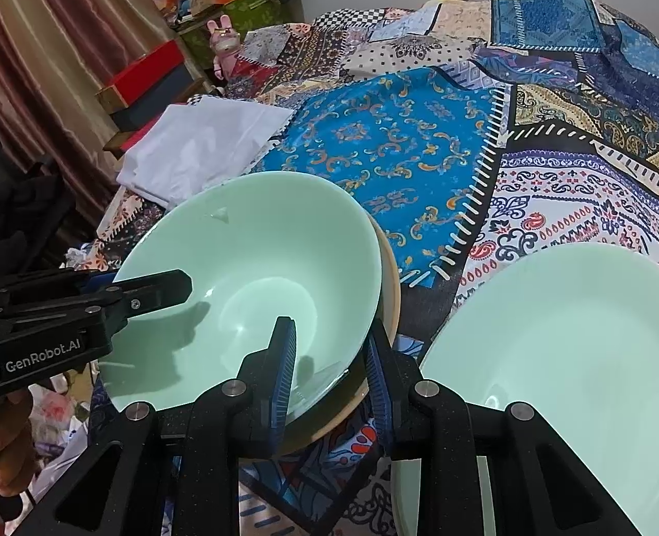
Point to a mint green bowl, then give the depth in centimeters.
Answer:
(251, 264), 19.0 centimeters

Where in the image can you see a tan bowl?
(389, 291)

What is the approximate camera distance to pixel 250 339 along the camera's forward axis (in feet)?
0.561

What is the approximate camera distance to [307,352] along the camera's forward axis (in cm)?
15.4

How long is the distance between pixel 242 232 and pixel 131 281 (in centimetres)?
7.3

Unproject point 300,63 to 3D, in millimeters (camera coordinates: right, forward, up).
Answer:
(-83, 773, 581)

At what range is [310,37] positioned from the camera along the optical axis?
777 mm

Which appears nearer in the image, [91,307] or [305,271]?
[91,307]

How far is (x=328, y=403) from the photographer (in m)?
0.112

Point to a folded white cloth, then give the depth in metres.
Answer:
[201, 146], 0.597 metres

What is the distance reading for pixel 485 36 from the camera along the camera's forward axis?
0.469 m

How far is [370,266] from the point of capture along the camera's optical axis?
0.406 ft

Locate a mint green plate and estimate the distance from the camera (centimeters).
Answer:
[577, 383], 11.0 centimeters

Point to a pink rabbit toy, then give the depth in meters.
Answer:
(223, 45), 0.741 meters

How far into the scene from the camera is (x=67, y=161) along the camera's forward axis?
3.460 ft

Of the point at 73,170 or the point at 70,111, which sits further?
the point at 73,170

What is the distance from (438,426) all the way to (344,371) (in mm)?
41

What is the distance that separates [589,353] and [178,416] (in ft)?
0.564

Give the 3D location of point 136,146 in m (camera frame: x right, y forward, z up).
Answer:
(-0.463, 0.623, 0.286)

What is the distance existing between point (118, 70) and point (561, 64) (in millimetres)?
1723

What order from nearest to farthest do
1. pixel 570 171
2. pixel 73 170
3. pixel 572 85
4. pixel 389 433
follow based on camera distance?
1. pixel 389 433
2. pixel 570 171
3. pixel 572 85
4. pixel 73 170

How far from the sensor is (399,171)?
240 millimetres
